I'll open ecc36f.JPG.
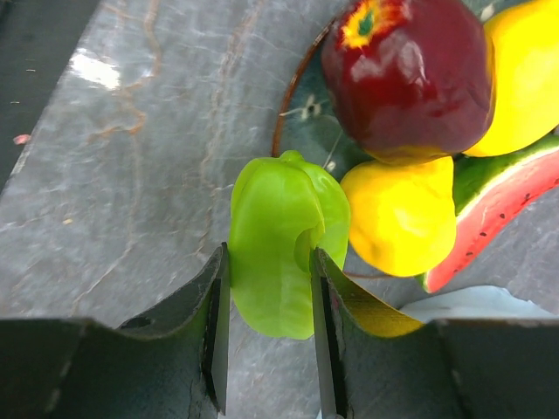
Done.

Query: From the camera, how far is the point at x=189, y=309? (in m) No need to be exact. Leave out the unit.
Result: 0.08
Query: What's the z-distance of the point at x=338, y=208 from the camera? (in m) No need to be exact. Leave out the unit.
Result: 0.15
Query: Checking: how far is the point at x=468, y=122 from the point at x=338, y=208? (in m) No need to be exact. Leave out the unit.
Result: 0.07
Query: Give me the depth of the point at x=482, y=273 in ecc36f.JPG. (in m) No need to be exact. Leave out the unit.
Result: 0.36
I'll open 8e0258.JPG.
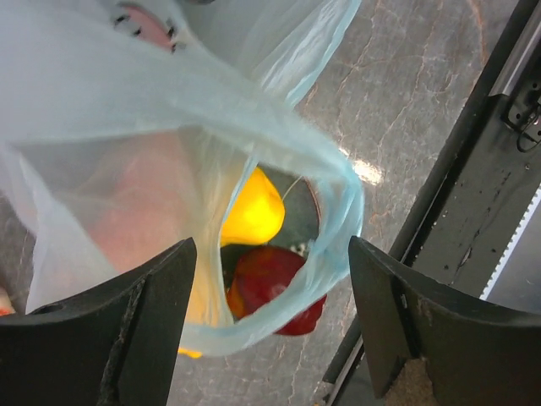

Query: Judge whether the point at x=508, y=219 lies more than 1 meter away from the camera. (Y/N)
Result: N
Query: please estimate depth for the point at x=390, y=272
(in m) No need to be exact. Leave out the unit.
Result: 0.10
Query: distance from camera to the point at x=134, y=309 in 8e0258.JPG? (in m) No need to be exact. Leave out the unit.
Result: 0.09
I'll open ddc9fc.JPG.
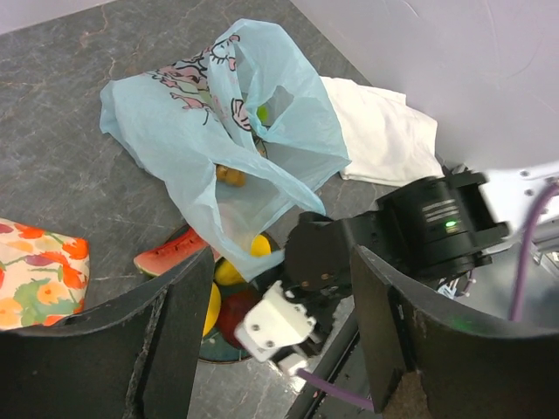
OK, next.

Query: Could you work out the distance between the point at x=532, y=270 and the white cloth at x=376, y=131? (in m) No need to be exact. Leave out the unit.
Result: 0.53
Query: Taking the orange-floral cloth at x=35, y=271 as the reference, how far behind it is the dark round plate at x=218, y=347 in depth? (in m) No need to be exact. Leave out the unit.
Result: 0.07
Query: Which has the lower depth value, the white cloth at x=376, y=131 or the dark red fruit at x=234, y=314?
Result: dark red fruit
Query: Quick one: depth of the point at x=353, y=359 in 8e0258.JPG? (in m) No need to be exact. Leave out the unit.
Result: 0.40
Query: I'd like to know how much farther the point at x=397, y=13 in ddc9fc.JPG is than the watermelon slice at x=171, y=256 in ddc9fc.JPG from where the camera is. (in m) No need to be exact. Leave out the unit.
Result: 0.31
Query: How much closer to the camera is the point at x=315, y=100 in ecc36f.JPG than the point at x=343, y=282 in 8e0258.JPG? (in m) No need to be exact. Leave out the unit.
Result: 0.18
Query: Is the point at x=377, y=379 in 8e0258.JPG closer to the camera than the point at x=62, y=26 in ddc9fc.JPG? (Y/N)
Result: Y
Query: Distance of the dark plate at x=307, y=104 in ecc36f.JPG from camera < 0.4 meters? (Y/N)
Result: Y
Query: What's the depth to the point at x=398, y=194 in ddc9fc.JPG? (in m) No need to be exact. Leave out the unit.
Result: 0.29
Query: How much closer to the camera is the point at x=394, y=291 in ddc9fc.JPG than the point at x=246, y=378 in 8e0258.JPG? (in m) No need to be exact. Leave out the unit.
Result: 0.27
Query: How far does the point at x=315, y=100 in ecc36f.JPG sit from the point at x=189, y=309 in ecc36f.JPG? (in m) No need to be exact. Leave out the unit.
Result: 0.14
